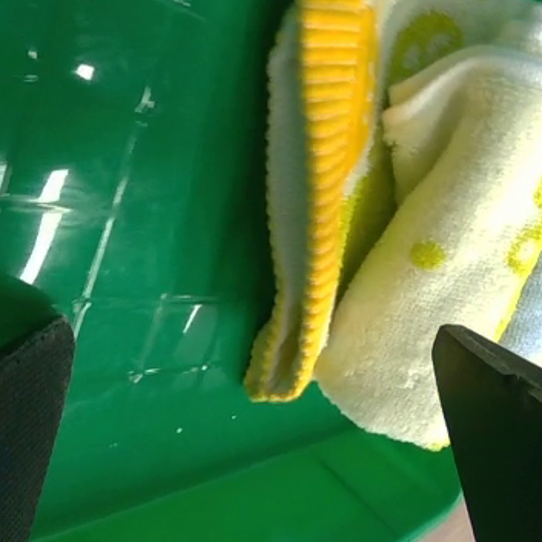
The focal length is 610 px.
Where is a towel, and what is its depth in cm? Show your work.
Position in the image: (452, 260)
Opposite edges: (396, 211), (527, 277)
Size in pixels = √((527 - 396)² + (277 - 211)²) = 147 px
True size ≈ 4.3 cm
Distance = focal length · true size / size in pixels = 610 · 4.3 / 147 = 17.8 cm
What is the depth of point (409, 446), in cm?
30.3
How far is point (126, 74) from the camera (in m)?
0.129
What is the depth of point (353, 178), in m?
0.167
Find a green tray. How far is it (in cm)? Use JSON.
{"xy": [22, 91], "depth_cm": 11.5}
